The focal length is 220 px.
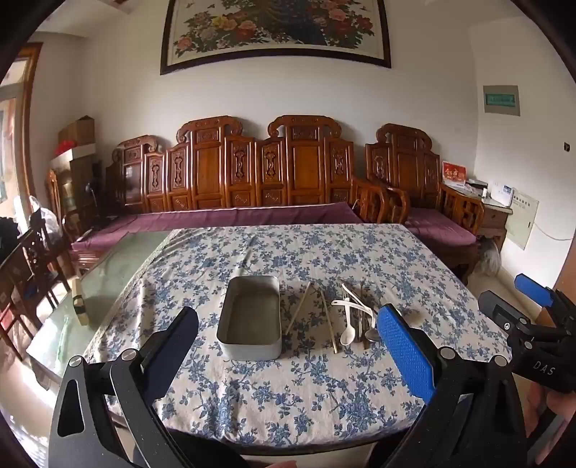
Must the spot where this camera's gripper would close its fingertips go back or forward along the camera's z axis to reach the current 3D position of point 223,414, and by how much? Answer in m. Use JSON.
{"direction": "forward", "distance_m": 0.146}

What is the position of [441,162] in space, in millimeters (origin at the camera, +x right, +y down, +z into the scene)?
(1337, -712, 1483)

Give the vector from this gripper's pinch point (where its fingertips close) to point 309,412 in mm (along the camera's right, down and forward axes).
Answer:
(35, 240, 155)

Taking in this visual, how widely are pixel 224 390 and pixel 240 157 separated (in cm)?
146.3

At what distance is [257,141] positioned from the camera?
4.730ft

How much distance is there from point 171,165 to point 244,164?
0.590 metres

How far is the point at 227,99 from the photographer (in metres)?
1.334

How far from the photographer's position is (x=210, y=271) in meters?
0.648

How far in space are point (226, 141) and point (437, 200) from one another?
1726mm

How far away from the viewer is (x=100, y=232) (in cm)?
120.2

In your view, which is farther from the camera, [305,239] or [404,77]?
[404,77]

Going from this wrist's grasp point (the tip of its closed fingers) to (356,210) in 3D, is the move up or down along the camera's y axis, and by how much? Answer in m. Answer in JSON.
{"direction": "up", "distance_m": 0.263}

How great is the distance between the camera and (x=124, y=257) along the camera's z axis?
2.325ft

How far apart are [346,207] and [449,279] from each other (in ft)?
3.158

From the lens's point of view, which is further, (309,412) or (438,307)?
(438,307)

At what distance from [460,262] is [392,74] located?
58.82 inches

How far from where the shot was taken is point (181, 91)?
4.147 ft

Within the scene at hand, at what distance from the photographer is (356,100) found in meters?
1.346

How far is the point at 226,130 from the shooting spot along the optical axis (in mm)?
1405

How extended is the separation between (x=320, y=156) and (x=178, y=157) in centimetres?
106.9

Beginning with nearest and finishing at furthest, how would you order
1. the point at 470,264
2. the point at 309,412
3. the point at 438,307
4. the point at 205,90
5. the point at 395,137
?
1. the point at 309,412
2. the point at 438,307
3. the point at 470,264
4. the point at 205,90
5. the point at 395,137

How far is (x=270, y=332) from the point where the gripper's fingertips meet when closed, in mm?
355

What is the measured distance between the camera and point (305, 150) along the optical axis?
1.462 meters

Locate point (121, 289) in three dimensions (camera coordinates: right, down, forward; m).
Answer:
(-0.524, 0.141, 0.545)

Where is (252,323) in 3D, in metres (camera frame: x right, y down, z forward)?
(-0.079, 0.175, 0.470)

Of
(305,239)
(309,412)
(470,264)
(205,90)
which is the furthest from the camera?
(205,90)
